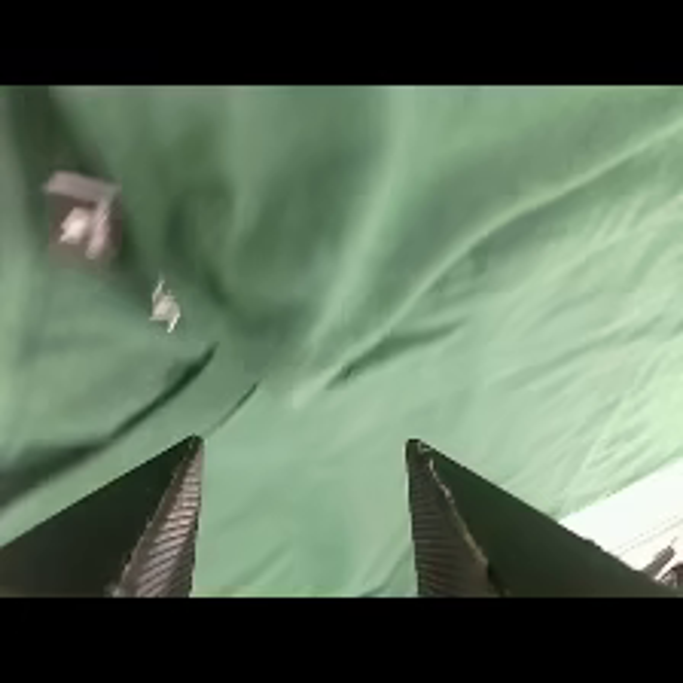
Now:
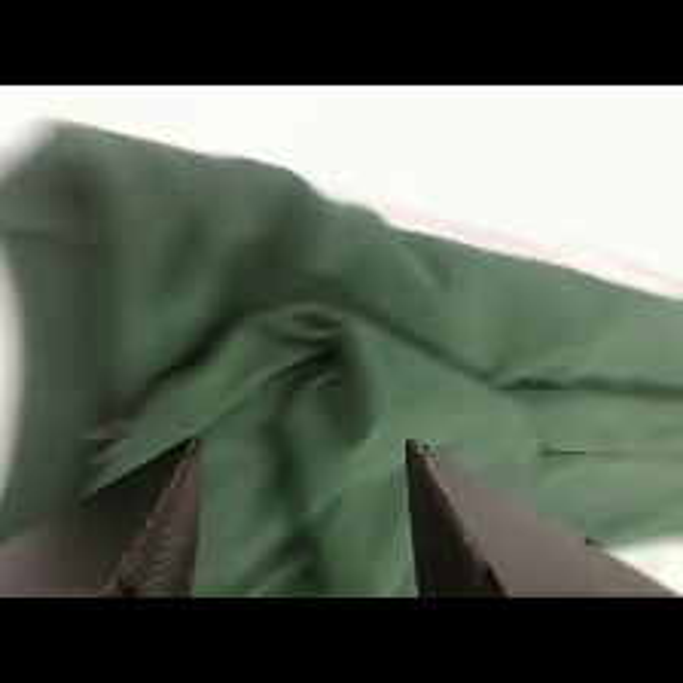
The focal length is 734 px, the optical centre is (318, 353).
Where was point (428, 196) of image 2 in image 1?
out of view
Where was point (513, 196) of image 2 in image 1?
out of view
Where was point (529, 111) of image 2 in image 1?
out of view
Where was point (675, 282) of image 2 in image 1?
out of view
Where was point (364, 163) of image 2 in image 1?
out of view
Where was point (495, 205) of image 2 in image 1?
out of view
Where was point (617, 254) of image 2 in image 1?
out of view
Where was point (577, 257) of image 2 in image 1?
out of view
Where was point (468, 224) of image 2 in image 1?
out of view
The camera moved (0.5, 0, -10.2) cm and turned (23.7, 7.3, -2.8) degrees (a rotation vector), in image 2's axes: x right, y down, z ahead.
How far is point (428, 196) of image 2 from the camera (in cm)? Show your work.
Match in image 1: out of view, so can't triangulate
Depth by eye: about 29.4 cm
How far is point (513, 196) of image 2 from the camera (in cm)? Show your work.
Match in image 1: out of view, so can't triangulate
Depth by eye: about 32.3 cm
